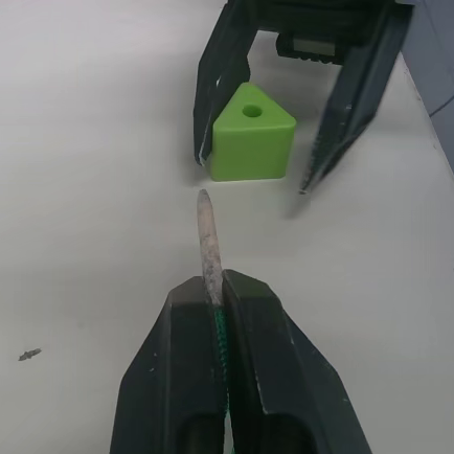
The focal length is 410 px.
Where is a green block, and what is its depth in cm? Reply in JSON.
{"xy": [252, 133], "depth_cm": 15.2}
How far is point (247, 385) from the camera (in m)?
0.063
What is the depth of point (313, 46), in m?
0.173
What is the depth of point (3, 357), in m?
0.131
